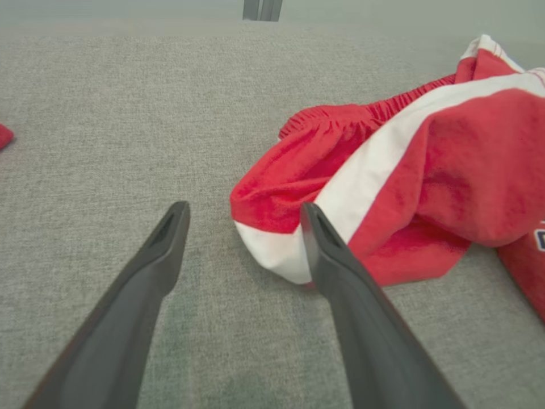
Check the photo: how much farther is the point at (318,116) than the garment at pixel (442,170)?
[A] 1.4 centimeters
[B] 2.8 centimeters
B
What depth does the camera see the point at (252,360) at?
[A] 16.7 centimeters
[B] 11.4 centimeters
B
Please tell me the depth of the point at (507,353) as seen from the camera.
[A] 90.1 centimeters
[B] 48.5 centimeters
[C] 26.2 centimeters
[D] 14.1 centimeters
D
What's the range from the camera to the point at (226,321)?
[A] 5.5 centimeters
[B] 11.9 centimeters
B
